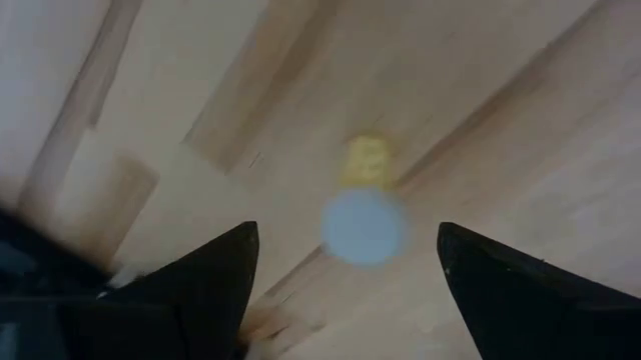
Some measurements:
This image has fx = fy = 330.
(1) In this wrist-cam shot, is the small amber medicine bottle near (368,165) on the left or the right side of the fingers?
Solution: That's right.
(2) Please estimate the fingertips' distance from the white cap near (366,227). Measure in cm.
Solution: Roughly 1.1 centimeters.
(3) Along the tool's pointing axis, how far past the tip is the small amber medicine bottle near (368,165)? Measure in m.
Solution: It's 0.054 meters.
